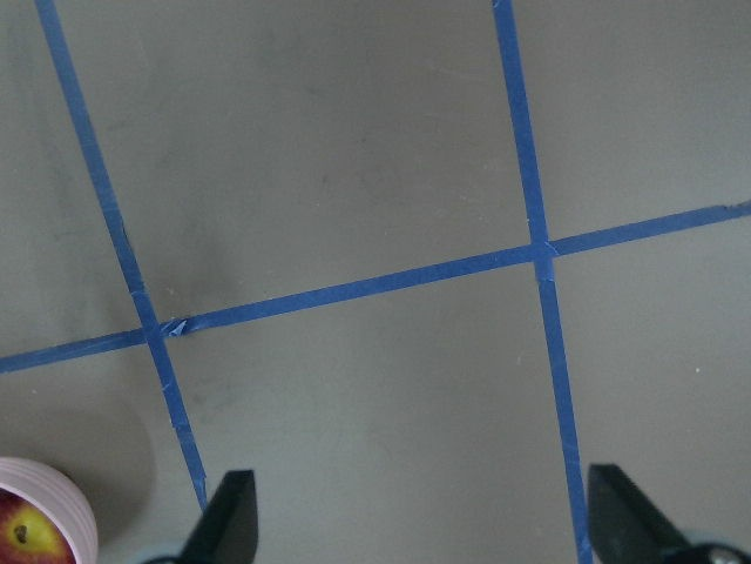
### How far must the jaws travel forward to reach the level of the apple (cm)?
13.5 centimeters

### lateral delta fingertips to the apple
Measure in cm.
21.0 centimeters left

